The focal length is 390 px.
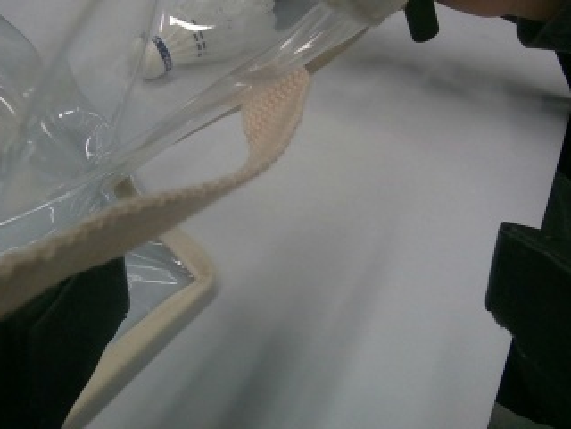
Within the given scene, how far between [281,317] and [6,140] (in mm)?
177

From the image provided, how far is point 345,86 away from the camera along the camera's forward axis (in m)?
0.321

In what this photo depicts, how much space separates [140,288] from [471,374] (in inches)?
6.06

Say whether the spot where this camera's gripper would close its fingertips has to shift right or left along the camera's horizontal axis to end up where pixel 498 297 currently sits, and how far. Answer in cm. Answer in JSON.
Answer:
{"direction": "right", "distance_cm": 4.1}

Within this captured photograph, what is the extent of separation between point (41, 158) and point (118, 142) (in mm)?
42

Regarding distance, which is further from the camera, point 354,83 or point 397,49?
point 397,49

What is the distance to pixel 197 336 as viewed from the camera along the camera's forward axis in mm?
162

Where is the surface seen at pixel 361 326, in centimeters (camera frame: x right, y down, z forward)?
(3.5, 5.2, 18.3)

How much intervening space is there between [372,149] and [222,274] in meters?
0.148

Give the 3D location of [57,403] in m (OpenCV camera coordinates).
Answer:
(-0.038, 0.032, 0.063)

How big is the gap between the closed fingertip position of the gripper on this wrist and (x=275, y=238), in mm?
92

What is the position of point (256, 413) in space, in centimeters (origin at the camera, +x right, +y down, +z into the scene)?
(-1.1, 7.7, 14.8)

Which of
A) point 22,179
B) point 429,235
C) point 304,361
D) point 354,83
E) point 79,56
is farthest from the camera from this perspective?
point 354,83

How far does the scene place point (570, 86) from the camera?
403 mm

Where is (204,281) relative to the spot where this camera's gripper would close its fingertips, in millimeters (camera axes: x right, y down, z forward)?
(-41, 22, 58)

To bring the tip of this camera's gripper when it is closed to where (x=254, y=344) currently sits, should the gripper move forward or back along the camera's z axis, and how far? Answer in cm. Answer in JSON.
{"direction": "forward", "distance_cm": 5.1}

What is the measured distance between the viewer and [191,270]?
17.4cm

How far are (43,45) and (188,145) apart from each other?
14.3cm

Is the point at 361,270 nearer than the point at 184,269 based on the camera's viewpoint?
No

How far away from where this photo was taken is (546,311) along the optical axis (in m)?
0.072

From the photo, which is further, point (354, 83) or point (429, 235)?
point (354, 83)

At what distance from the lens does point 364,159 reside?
265mm

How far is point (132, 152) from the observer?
21.3 centimetres

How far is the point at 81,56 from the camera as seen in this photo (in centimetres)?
27.0

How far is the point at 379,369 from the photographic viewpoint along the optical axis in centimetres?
17.2

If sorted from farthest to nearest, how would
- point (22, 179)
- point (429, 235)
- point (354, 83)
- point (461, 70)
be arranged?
point (461, 70) > point (354, 83) > point (429, 235) > point (22, 179)

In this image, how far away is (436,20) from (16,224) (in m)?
0.338
